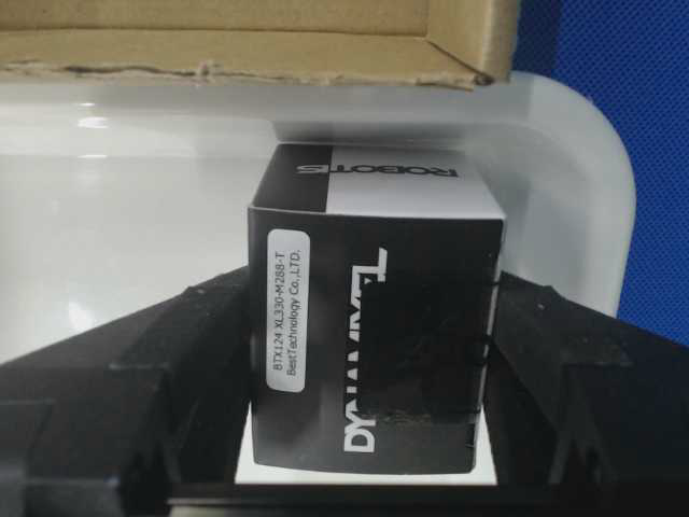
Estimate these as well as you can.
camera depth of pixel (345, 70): 4 in.
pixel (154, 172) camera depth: 7 in.
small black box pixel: (371, 335)
